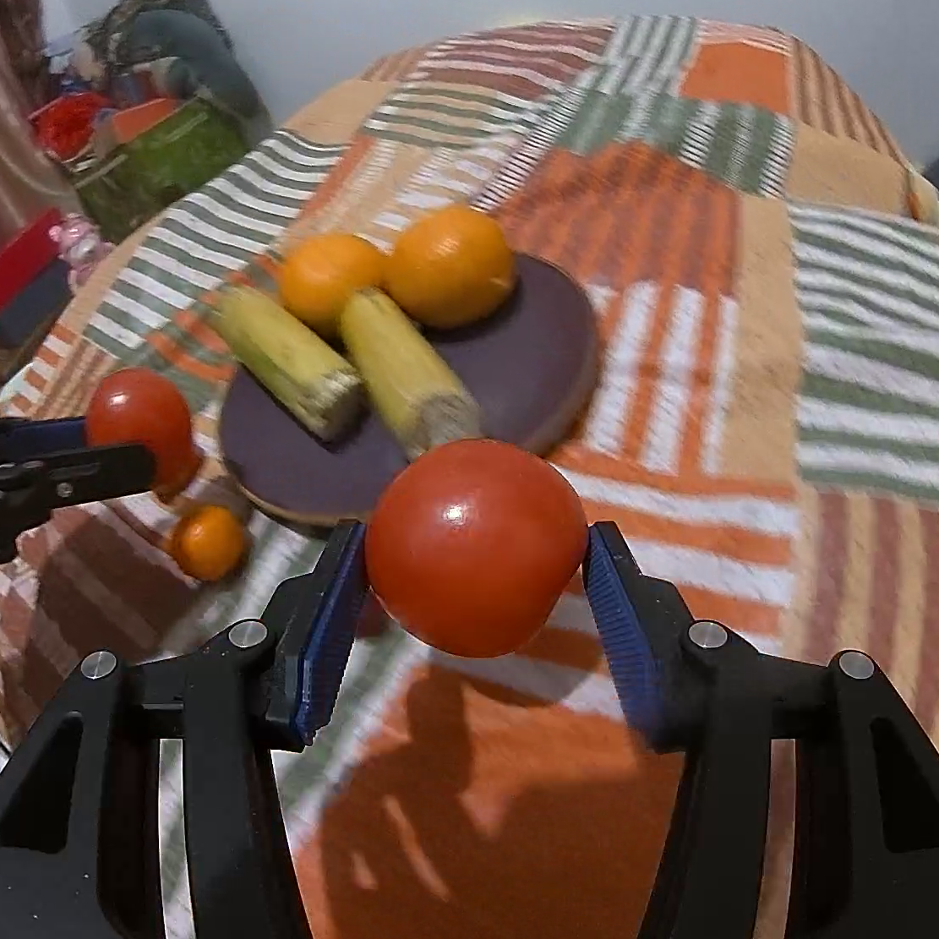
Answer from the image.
Query: With 12 o'clock as straight ahead, which is closer to the direction of the patchwork striped cloth at 818,433 for a viewer at the camera looking where it looks: 3 o'clock or 9 o'clock?
Result: 3 o'clock
Query: If the patchwork striped cloth at 818,433 were slid sideways to the farther side edge of the photo, which edge would it reach, left or right?
Result: left
